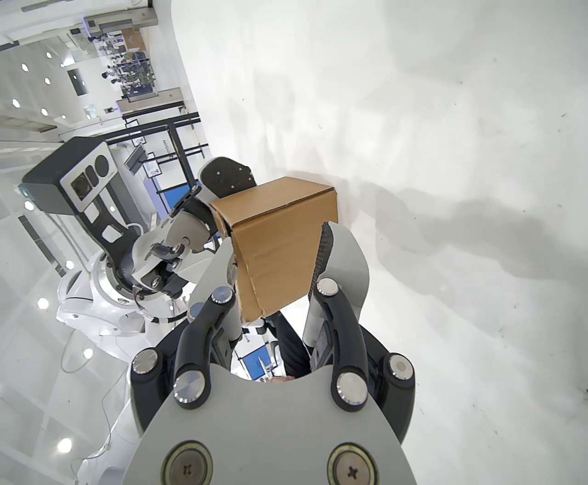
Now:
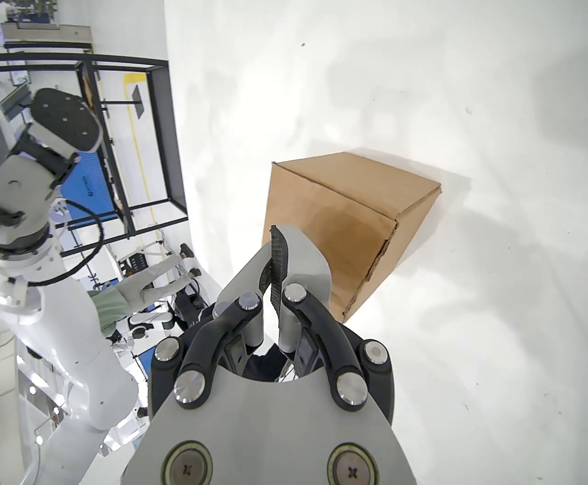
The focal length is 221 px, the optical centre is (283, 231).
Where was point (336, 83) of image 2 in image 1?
[261, 119]
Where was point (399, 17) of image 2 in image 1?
[268, 60]
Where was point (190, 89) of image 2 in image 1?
[212, 137]
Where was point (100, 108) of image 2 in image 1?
[184, 155]
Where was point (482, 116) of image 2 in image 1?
[327, 123]
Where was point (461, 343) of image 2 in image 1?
[392, 341]
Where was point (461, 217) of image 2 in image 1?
[347, 214]
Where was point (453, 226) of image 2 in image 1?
[346, 224]
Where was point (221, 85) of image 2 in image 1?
[221, 132]
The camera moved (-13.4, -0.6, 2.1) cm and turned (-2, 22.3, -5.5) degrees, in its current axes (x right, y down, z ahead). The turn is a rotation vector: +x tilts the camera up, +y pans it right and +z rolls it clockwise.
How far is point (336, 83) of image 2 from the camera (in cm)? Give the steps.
In image 1: (261, 119)
Lens distortion: small
With the camera's turn undone = (261, 119) rotated by (2, -22.3, 5.5) degrees = (178, 89)
Parallax in x = 178 − 336 = -158 px
Pixels from centre = 178 − 283 = -105 px
Depth = (focal length × move right − pixels from centre × move ahead) ÷ parallax = (221 × (-13.4) − (-105) × 2.1) ÷ (-158) = (-2961.4 − (-220.5)) ÷ (-158) = -2740.9 ÷ (-158) = 17.3 cm
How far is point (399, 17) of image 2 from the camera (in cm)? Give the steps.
In image 1: (268, 60)
Lens distortion: too large to triangulate
Estimated depth ≈ 12.6 cm
